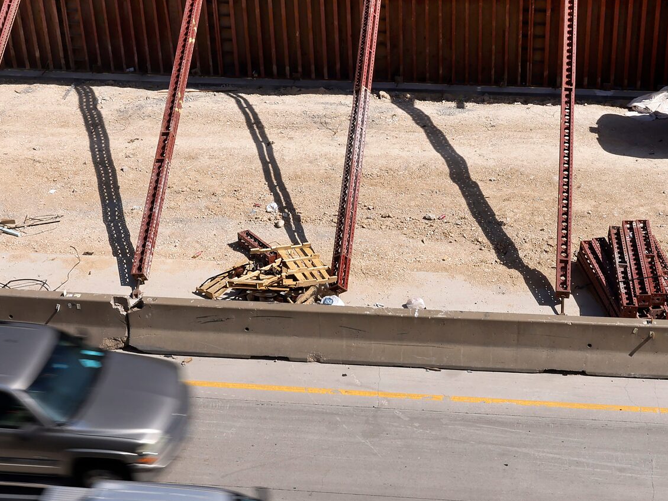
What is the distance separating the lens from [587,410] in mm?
13302

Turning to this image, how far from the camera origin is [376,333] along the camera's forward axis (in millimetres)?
14345

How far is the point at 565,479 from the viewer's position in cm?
1217

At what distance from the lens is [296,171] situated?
1947cm

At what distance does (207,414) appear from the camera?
13.6 meters

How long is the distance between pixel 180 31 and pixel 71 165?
4170 mm

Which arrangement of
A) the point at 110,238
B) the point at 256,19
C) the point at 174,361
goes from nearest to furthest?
the point at 174,361 < the point at 110,238 < the point at 256,19

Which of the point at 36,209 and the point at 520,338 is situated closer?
the point at 520,338

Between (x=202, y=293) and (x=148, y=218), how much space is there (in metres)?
1.48

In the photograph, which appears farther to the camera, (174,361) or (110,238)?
(110,238)

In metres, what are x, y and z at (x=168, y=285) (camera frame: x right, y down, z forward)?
(-2.38, 0.50, 16.37)

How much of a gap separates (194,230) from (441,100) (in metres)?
6.72

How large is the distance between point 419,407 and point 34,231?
7716mm

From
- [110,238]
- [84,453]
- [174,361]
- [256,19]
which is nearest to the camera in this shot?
[84,453]

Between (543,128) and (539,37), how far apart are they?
2315 mm

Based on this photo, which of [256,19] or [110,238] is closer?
[110,238]

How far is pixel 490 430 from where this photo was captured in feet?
43.0

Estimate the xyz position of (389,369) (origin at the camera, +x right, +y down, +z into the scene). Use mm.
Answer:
(752, 1563, 14435)

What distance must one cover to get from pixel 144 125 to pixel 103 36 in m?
3.34

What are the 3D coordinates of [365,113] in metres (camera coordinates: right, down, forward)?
(0.51, -2.14, 16.78)

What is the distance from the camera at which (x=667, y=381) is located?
13783 mm

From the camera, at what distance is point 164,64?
23.7 meters

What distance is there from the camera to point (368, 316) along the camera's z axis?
1425 centimetres
